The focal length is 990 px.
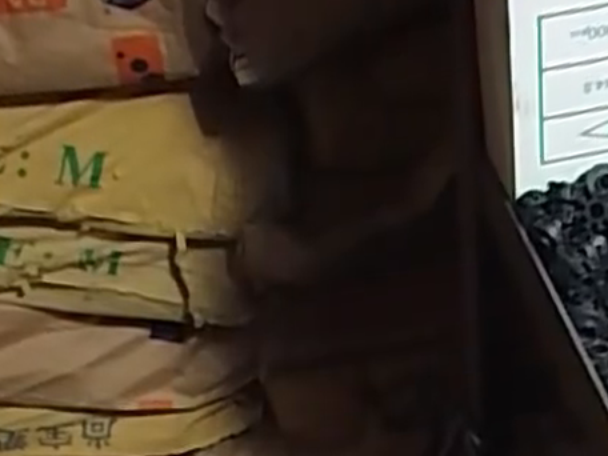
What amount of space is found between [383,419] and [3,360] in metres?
0.465

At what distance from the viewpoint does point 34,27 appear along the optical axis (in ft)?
3.012

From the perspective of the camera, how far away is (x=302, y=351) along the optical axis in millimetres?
1202

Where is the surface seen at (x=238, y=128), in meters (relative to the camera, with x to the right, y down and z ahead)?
(-0.064, -0.096, 1.008)

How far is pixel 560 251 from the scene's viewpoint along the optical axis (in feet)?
1.579

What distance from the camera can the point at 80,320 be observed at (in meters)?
1.198

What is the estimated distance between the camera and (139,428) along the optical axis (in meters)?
1.272

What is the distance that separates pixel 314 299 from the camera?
1135mm

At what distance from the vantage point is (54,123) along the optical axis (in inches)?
40.34

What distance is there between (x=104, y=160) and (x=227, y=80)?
0.526ft

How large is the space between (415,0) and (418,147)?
0.585ft

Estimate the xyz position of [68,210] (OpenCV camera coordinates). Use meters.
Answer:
(-0.242, -0.016, 1.050)

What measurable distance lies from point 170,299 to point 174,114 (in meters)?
0.227

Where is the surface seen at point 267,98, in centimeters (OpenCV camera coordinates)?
(-3.4, -12.1, 96.5)

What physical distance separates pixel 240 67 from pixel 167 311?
0.365 meters

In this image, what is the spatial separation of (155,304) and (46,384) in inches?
7.82

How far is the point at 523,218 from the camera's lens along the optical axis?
50.9cm

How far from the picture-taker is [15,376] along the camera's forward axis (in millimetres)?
1203
